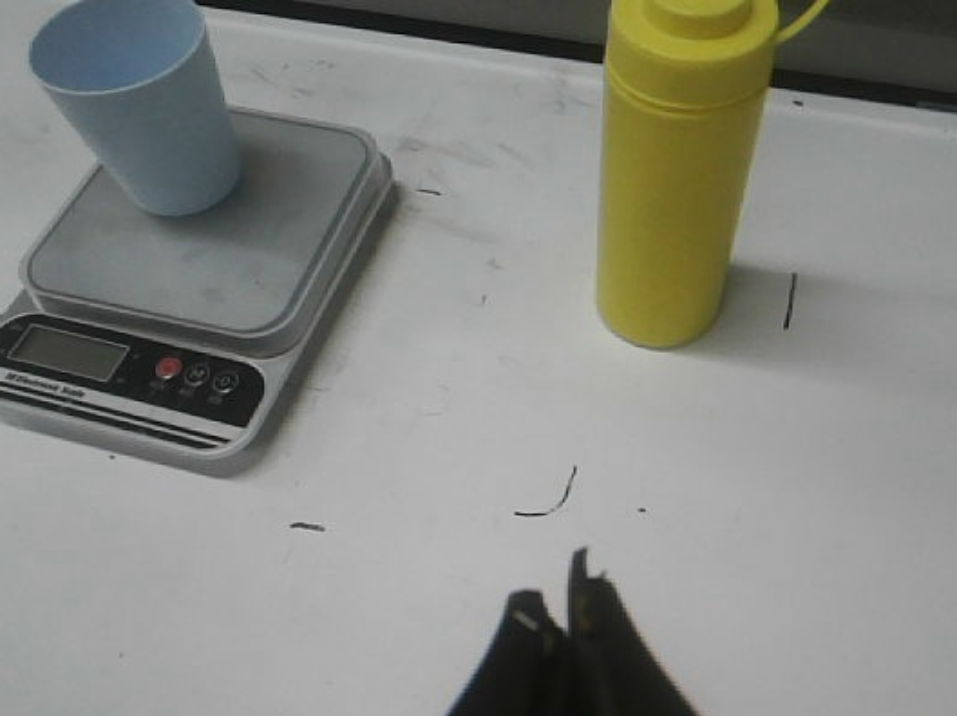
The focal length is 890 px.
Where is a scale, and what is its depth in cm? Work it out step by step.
Pixel: (152, 339)
Edges: (94, 443), (272, 116)
Size in pixels = √((272 - 94)² + (443 - 116)²) = 372 px
True size ≈ 19.6 cm
Distance = focal length · true size / size in pixels = 890 · 19.6 / 372 = 46.9 cm
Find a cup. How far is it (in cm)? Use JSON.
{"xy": [125, 67], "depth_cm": 42.4}
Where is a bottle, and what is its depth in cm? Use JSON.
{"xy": [688, 62], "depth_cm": 30.8}
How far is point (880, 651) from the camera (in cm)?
35.8
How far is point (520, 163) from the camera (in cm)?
51.8
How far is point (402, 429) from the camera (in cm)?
42.0
